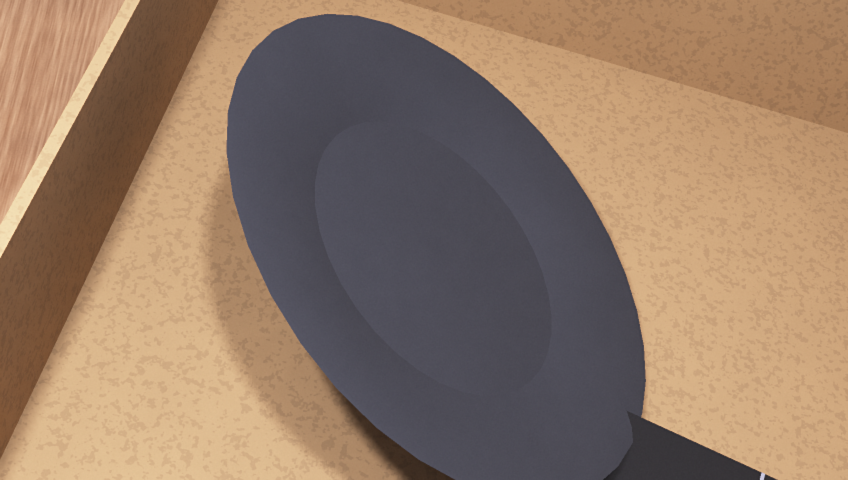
How far is point (250, 375) from me, looking through this camera? [centimeters] Just the number. -> 56.7
Which is the far one, the plate seen at (434, 253) or point (208, 122)? -> point (208, 122)
Estimate depth: point (408, 25). [centimeters] Just the number. -> 74.0
Give me the depth of point (95, 449). [centimeters] Just the number. -> 52.8
Camera distance of point (260, 451)? [centimeters] Just the number. -> 54.4
What distance separates point (225, 246) from the camera? [centimeters] Just the number. -> 61.0
Along the viewing direction, how far away is point (418, 92)? [centimeters] Just the number. -> 61.2
Judging from the image, how far is the plate seen at (434, 253) from point (95, 449)? [centimeters] Just the number. -> 16.0
